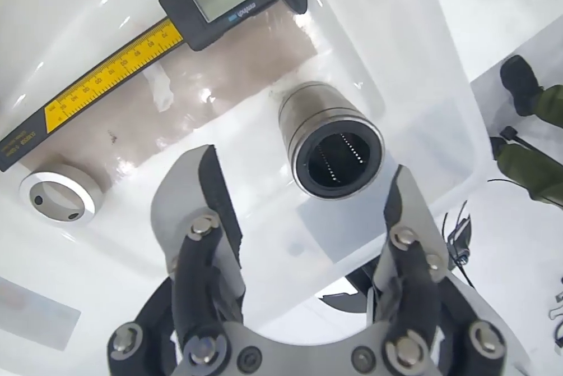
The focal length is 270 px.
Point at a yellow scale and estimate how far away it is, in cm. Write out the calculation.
Position in the image: (145, 57)
Opposite edges: (100, 63), (115, 86)
Size in the image = √((115 - 100)² + (86 - 63)²) = 27 px
Physical size ≈ 1.5 cm
Depth = focal length · physical size / size in the image = 270 · 1.5 / 27 = 15.0 cm
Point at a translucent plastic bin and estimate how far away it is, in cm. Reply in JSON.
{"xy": [425, 57], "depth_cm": 19.7}
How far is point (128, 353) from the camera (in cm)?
6.6
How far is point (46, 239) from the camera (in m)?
0.212
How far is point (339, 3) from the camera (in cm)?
16.8
